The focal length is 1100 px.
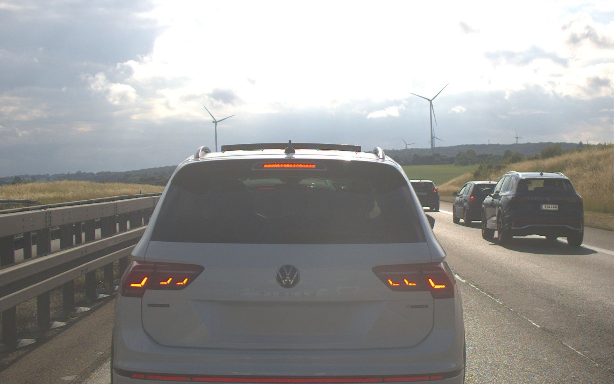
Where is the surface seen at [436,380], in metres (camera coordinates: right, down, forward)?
(0.61, 0.88, 5.04)

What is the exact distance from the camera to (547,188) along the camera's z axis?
23.9m

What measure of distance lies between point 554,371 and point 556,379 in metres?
0.20

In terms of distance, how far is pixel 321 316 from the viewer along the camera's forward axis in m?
5.08

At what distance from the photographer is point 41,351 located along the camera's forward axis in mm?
9992

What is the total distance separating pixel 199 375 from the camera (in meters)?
5.27

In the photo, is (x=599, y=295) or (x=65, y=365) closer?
(x=65, y=365)

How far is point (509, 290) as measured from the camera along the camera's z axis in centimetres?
1453

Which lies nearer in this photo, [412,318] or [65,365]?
[412,318]

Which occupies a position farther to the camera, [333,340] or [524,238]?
[524,238]

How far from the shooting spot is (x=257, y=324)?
5.05 meters

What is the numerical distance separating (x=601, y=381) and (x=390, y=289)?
3529 millimetres

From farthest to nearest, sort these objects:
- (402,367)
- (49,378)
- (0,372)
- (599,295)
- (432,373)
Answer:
(599,295)
(0,372)
(49,378)
(432,373)
(402,367)

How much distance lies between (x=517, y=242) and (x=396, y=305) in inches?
778

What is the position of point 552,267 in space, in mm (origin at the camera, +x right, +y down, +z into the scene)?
(4245, 1343, 18796)

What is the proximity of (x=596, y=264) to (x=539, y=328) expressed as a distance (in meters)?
9.03

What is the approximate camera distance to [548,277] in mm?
16722

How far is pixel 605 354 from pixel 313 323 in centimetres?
486

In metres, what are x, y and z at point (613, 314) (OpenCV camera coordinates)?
(3.41, 1.38, 12.12)

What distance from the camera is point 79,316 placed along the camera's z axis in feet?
40.5

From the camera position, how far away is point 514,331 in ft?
35.2

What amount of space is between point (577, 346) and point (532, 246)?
1466cm

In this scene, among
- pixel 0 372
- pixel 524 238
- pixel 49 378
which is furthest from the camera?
pixel 524 238
